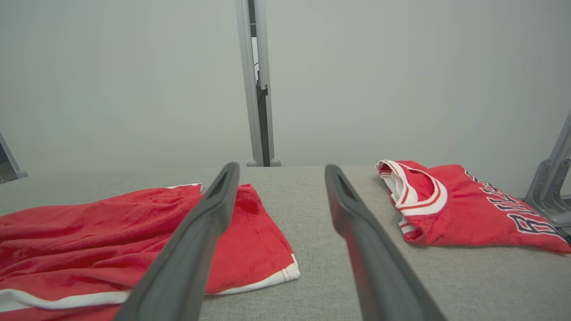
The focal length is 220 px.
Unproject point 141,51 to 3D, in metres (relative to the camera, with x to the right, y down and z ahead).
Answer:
(-0.451, -0.336, 0.670)

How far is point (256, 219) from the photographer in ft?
0.933

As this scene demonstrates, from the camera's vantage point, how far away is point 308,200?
0.339 meters

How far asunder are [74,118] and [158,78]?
0.386 meters

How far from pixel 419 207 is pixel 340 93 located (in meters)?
0.499

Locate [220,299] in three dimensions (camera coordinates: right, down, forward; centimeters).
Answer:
(-6.1, 13.3, 20.1)

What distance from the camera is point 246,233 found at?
26.2cm

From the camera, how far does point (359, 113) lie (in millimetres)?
709

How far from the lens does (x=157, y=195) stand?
0.330 meters

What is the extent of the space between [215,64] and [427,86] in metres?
0.656

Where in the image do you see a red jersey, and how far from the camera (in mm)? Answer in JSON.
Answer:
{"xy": [468, 209], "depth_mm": 276}

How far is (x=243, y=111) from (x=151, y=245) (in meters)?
0.558

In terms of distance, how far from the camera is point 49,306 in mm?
170

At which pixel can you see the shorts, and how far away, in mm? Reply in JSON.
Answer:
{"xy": [112, 241], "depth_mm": 227}

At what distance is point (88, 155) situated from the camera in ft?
2.722

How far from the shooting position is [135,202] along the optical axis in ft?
0.853

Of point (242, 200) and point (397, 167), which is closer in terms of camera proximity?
point (242, 200)

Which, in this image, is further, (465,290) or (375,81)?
(375,81)

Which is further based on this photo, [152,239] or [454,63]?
[454,63]
